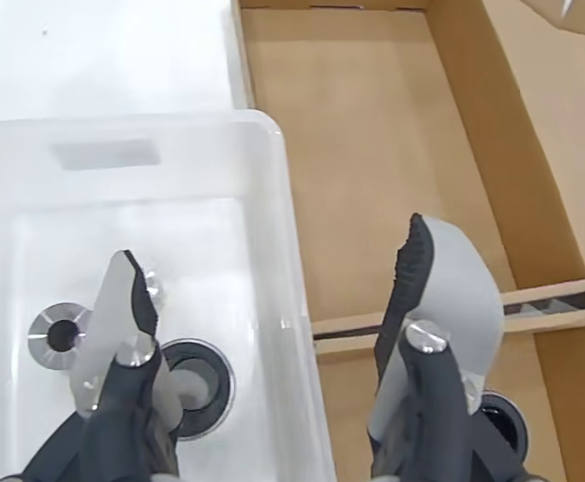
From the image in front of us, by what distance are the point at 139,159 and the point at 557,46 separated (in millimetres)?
465

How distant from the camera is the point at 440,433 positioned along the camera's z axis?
0.069 m

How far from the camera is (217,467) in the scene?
0.857ft

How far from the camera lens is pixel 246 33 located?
37.1 cm

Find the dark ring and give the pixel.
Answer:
[507,425]

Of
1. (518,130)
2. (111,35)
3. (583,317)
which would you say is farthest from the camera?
(111,35)

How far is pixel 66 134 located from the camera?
22.3cm

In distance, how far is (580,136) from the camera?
35.2 centimetres

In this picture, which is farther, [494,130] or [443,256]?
[494,130]

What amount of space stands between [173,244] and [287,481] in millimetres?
184

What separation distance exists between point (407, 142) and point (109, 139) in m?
0.249

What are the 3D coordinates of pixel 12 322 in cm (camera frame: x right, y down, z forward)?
(-19.1, 5.5, 26.7)

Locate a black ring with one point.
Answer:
(203,390)

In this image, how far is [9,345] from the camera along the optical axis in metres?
0.262

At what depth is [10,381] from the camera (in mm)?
256

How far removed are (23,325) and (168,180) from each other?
5.46 inches

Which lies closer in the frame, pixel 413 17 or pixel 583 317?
pixel 583 317

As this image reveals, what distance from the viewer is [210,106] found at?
34.5 cm

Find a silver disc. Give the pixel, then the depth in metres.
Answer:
(57, 335), 0.229 metres

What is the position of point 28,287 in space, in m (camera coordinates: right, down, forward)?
(-0.184, 0.032, 0.275)
